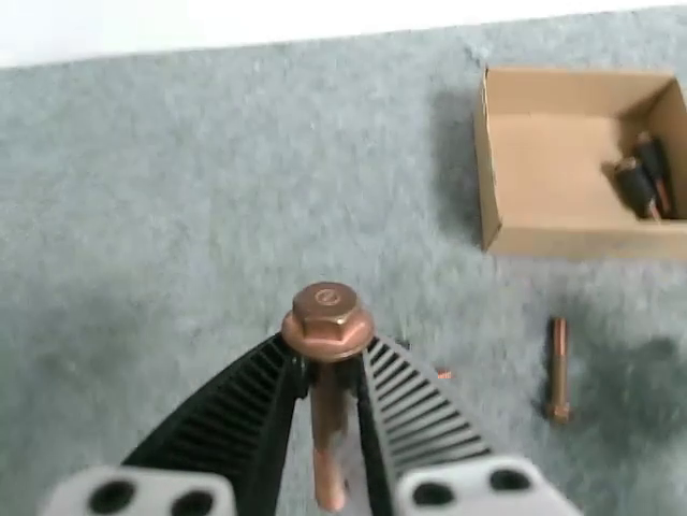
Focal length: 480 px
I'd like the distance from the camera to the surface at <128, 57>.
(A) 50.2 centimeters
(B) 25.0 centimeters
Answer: A
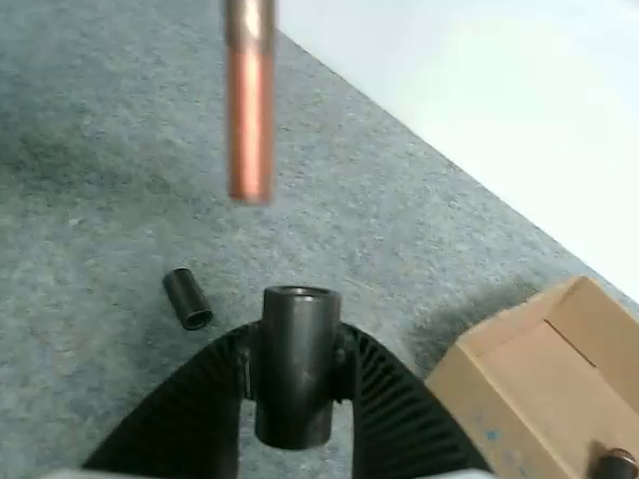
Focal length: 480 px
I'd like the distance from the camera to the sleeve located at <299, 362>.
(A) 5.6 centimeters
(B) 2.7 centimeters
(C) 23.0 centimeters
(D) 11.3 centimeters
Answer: D
